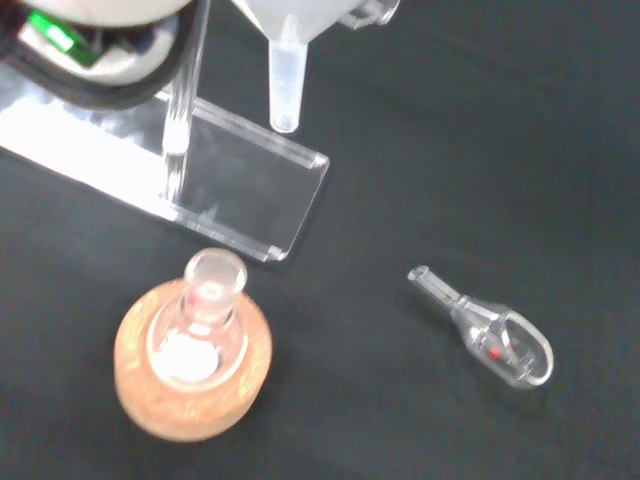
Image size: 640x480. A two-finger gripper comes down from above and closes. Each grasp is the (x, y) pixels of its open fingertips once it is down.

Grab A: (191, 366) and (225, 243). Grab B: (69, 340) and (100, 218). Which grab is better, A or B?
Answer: A

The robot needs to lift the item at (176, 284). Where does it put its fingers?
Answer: [[135, 288], [273, 329]]

